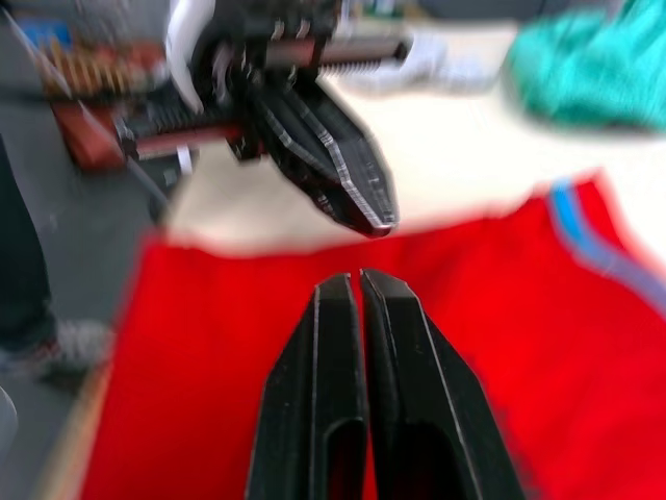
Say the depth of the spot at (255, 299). 17.9 cm
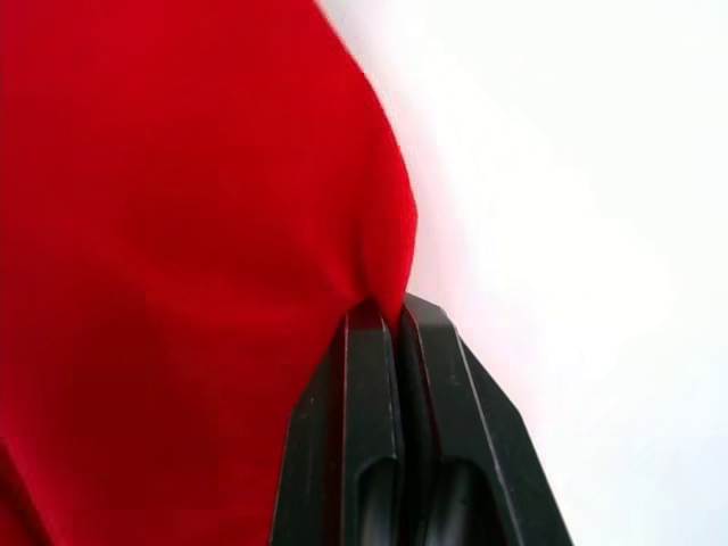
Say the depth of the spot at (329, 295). 9.7 cm
